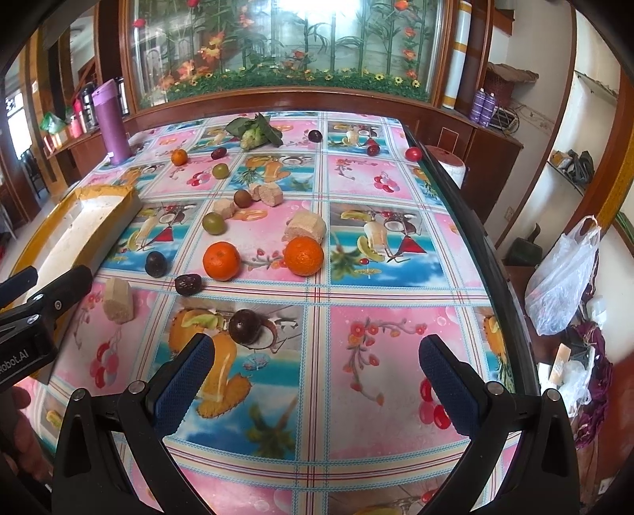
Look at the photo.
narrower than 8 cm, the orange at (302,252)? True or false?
true
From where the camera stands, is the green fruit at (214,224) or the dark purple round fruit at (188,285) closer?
That's the dark purple round fruit.
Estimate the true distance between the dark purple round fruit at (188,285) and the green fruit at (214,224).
Best guess: 8.0 cm.
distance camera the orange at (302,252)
Depth: 20.5 cm.
